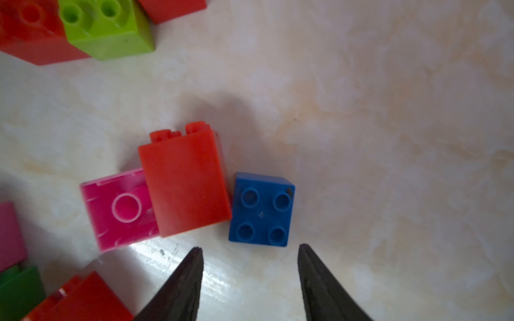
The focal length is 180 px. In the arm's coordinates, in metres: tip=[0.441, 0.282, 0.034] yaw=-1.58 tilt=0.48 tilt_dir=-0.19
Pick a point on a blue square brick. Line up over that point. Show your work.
Blue square brick: at (261, 209)
Where the gripper would land: (248, 238)
Offset right in the image ≈ 0.006 m
Offset up in the image ≈ 0.023 m
Image right, in the arm's axes = (cos(yaw), sin(yaw)) = (cos(-1.58), sin(-1.58)) = (-0.009, -1.000)
Image up, in the arm's axes = (-sin(yaw), cos(yaw)) = (1.000, -0.009)
Move = offset right × image right + offset up × image up = 0.006 × (-0.009, -1.000) + 0.023 × (1.000, -0.009) = (0.023, -0.006) m
New position = tip + move = (0.441, 0.282) + (0.023, -0.006) = (0.464, 0.276) m
Distance to move = √(0.023² + (-0.006)²) = 0.024 m
Lined up to begin with (within 0.02 m)? 0.024 ≥ 0.02, so no
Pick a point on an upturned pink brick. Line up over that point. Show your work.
Upturned pink brick: at (122, 209)
Where the gripper would land: (248, 238)
Offset right in the image ≈ -0.063 m
Offset up in the image ≈ 0.024 m
Image right, in the arm's axes = (cos(yaw), sin(yaw)) = (cos(-1.58), sin(-1.58)) = (-0.009, -1.000)
Image up, in the arm's axes = (-sin(yaw), cos(yaw)) = (1.000, -0.009)
Move = offset right × image right + offset up × image up = -0.063 × (-0.009, -1.000) + 0.024 × (1.000, -0.009) = (0.025, 0.063) m
New position = tip + move = (0.441, 0.282) + (0.025, 0.063) = (0.466, 0.345) m
Distance to move = √(0.025² + 0.063²) = 0.068 m
Lined up to begin with (within 0.02 m)? 0.068 ≥ 0.02, so no
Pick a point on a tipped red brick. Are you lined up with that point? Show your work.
Tipped red brick: at (184, 183)
Where the gripper would land: (248, 238)
Offset right in the image ≈ -0.031 m
Offset up in the image ≈ 0.038 m
Image right, in the arm's axes = (cos(yaw), sin(yaw)) = (cos(-1.58), sin(-1.58)) = (-0.009, -1.000)
Image up, in the arm's axes = (-sin(yaw), cos(yaw)) = (1.000, -0.009)
Move = offset right × image right + offset up × image up = -0.031 × (-0.009, -1.000) + 0.038 × (1.000, -0.009) = (0.038, 0.031) m
New position = tip + move = (0.441, 0.282) + (0.038, 0.031) = (0.479, 0.313) m
Distance to move = √(0.038² + 0.031²) = 0.049 m
Lined up (within 0.02 m)? 0.049 ≥ 0.02, so no
